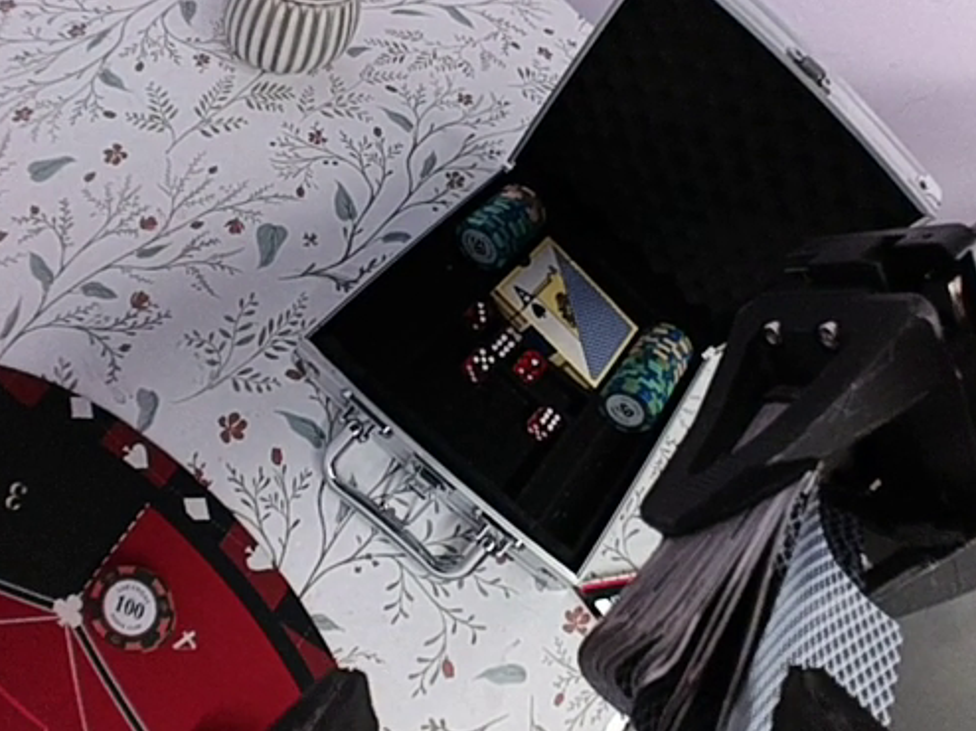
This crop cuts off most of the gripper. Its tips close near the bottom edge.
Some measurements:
Robot: what's my move to the case in my own frame, on all axes? Round it. Reply in plain English.
Approximately 3 in to the right, 2 in up and 13 in forward.
Robot: what's my move to the cup in my own frame, on all axes? Round it. Reply in plain English.
Approximately 8 in to the left, 5 in up and 15 in forward.
